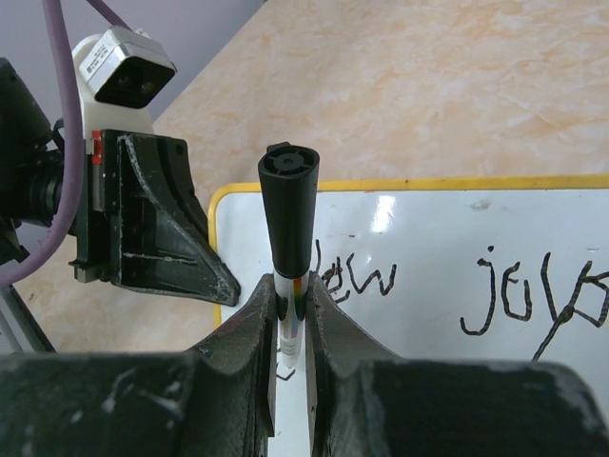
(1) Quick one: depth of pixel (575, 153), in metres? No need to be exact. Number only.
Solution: 0.31
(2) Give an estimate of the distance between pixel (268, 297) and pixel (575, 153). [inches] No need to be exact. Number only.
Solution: 13
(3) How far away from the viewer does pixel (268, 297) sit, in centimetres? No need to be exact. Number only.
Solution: 12
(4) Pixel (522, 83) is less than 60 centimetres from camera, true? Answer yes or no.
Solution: Yes.
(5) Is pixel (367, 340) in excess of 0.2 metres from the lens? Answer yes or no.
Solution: No.
